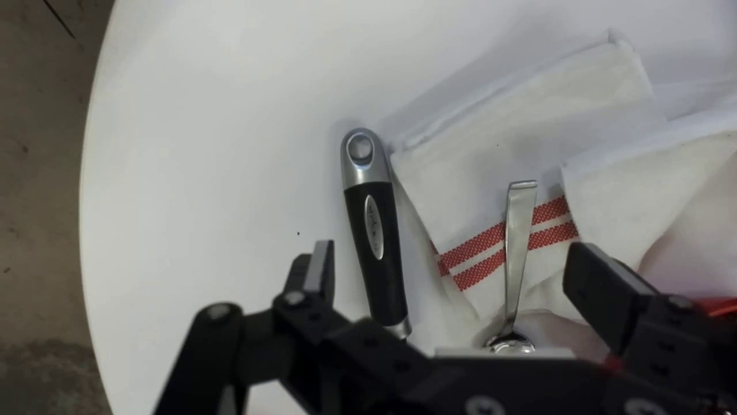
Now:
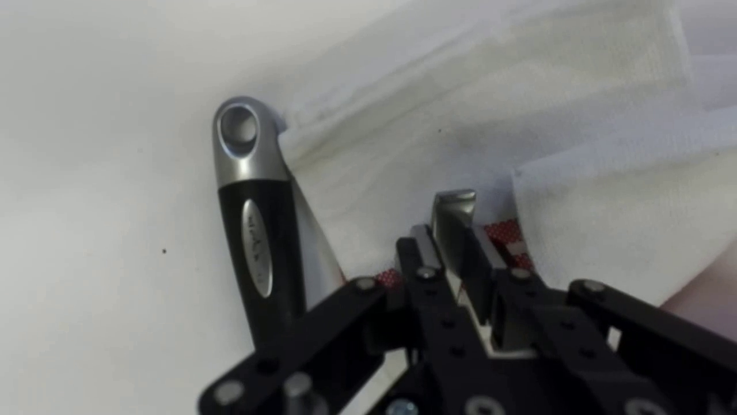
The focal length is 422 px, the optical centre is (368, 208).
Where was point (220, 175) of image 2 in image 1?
[346, 180]
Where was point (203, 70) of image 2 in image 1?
[331, 110]
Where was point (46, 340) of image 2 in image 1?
[209, 299]
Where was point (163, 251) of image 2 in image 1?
[296, 233]
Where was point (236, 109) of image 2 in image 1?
[358, 136]
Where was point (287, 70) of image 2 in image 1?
[387, 109]
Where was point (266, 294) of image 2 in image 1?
[379, 257]
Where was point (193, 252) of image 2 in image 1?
[317, 233]
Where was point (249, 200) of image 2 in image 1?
[368, 196]
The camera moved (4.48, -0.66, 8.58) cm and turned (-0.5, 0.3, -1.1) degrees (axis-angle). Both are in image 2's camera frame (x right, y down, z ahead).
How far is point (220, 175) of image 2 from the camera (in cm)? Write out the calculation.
Match in image 1: (346, 180)
Lens distortion: small
With the camera's turn undone = (346, 180) rotated by (0.5, -0.3, 1.1) degrees = (344, 176)
Disparity in x = 344 − 220 = 124 px
Pixels from centre = 344 − 368 = -24 px
Depth = (focal length × move right − pixels from centre × move ahead) ÷ disparity = (422 × 4.48 − (-24) × 8.58) ÷ 124 = (1890.56 − (-205.92)) ÷ 124 = 2096.48 ÷ 124 = 16.9 cm
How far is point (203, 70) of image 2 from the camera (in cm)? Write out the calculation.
Match in image 1: (331, 110)
Lens distortion: small
With the camera's turn undone = (331, 110) rotated by (0.5, -0.3, 1.1) degrees = (331, 105)
Disparity in x = 331 − 203 = 128 px
Pixels from centre = 331 − 368 = -37 px
Depth = (focal length × move right − pixels from centre × move ahead) ÷ disparity = (422 × 4.48 − (-37) × 8.58) ÷ 128 = (1890.56 − (-317.46)) ÷ 128 = 2208.02 ÷ 128 = 17.3 cm
